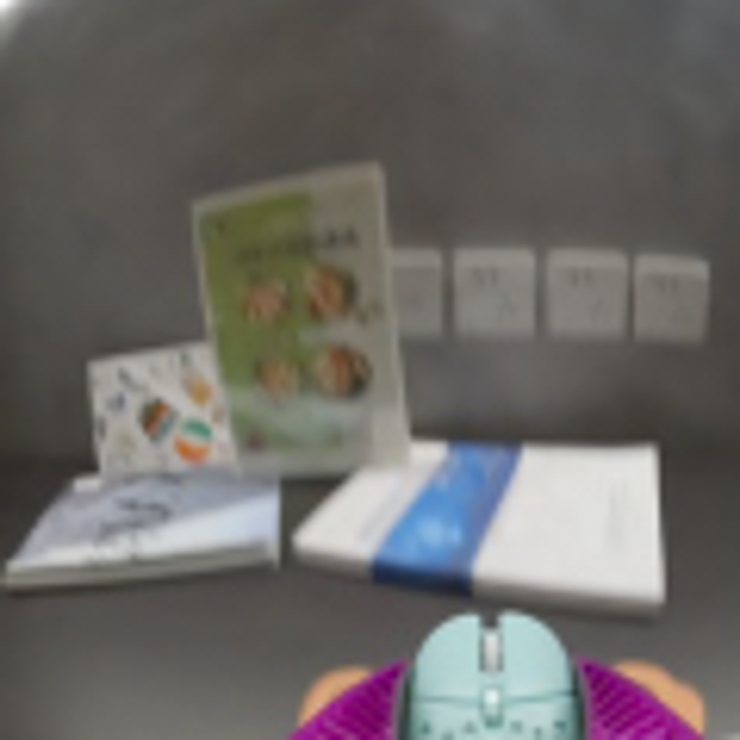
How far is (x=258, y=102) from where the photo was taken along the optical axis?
60.2 centimetres

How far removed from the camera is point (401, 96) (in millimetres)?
571

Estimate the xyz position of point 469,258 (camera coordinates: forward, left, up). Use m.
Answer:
(0.595, -0.107, 0.127)

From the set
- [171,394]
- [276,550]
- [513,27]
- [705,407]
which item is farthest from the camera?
[171,394]

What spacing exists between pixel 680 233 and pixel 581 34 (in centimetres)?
26.8

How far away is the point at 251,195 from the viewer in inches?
21.62

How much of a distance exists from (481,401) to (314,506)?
231 mm

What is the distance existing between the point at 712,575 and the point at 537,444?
294 millimetres

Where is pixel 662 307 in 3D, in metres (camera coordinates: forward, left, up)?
(0.559, -0.328, 0.081)

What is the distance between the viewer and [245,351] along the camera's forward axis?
591 millimetres

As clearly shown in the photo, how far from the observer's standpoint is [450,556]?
39.7cm

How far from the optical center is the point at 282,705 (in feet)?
0.943

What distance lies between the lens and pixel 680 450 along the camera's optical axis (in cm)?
58.9

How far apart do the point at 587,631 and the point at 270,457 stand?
1.323ft

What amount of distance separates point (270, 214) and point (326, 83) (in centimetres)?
18.5

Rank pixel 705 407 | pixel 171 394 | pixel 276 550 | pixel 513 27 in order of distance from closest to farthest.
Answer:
pixel 276 550
pixel 513 27
pixel 705 407
pixel 171 394

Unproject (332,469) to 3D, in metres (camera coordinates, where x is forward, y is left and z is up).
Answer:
(0.602, 0.043, -0.109)

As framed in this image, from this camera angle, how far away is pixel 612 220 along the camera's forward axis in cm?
55.4

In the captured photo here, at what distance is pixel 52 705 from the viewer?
27.7 centimetres

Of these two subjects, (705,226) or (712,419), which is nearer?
(705,226)

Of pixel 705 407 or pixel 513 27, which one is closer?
pixel 513 27

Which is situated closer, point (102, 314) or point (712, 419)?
point (712, 419)

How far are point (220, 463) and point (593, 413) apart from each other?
457mm
